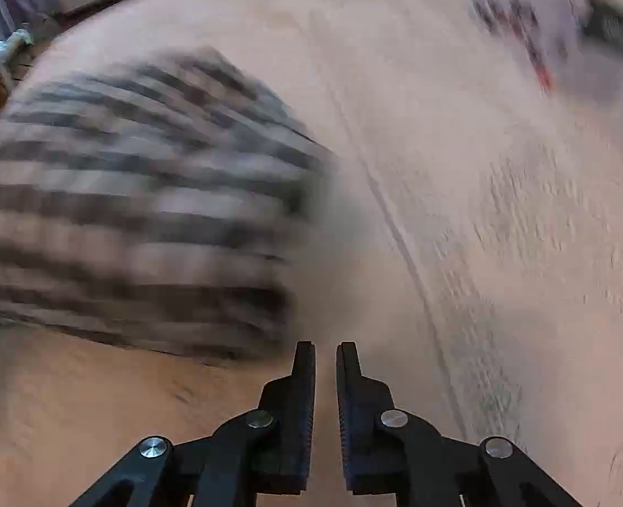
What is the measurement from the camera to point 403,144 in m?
0.195

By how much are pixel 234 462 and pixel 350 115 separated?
0.200 metres

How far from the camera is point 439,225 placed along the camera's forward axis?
0.550ft

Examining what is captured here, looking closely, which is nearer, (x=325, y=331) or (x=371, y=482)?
(x=371, y=482)

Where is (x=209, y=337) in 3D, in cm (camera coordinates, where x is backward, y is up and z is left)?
(-12.2, -3.1, 3.8)

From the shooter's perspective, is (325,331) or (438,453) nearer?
(438,453)

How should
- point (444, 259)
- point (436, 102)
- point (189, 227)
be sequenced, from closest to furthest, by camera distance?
point (189, 227) → point (444, 259) → point (436, 102)

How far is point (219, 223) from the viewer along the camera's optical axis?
11.2cm

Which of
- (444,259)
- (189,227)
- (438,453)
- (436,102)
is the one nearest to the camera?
(438,453)

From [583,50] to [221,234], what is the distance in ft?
1.133

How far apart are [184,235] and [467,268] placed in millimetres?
128

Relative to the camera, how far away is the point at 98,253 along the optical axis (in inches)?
4.08

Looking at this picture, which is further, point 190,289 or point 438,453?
point 190,289

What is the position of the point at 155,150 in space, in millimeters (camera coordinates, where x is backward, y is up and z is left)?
(-119, 40, 61)

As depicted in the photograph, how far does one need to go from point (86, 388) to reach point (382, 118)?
0.232 m

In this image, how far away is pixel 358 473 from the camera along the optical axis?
0.064 m

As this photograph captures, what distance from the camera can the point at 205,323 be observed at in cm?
11.9

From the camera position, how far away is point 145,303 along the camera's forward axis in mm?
113

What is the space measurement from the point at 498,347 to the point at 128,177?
0.169 m

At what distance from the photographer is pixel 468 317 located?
0.469 feet

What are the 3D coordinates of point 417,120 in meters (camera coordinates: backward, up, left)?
(-0.204, 0.087, -0.068)

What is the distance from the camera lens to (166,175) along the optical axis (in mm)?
115

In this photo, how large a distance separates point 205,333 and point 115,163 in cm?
7.3
